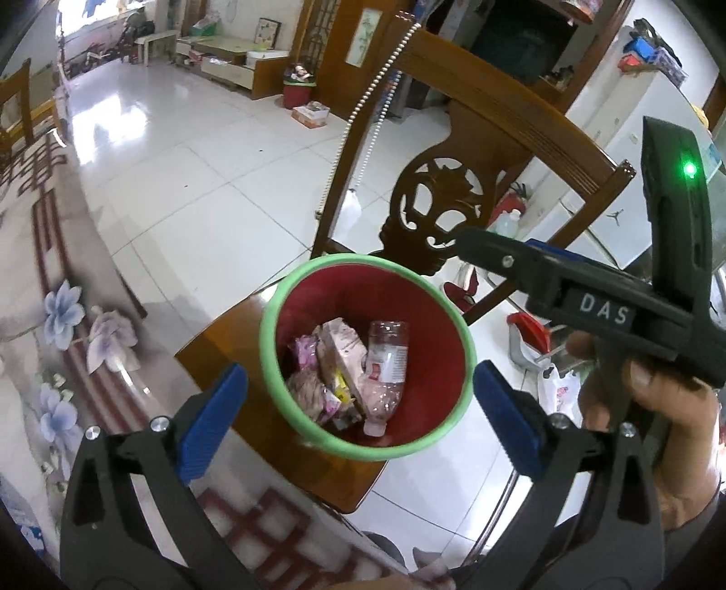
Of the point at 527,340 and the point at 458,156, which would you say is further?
the point at 527,340

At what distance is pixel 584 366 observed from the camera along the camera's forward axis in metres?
1.063

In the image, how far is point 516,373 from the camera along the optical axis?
3.752 ft

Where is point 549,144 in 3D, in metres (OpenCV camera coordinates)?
(0.258, -0.193, 0.283)

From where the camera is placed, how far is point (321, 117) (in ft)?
5.688

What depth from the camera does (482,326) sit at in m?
1.227

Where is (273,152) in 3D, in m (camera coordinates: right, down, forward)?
(-0.523, -0.789, 1.479)

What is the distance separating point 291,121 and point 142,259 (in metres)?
1.424

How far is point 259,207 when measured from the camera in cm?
122.3

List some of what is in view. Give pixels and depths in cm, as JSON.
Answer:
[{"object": "wooden chair", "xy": [453, 150], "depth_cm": 36.7}]

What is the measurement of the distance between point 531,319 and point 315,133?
1.767 meters

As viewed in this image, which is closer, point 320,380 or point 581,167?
point 581,167

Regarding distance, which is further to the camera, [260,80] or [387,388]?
[260,80]

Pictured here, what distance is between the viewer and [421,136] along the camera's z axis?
7.187ft

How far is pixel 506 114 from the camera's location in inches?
11.56

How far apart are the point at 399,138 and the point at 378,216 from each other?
1049mm

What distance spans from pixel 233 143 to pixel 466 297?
5.193 feet

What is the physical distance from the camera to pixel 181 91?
66.87 inches
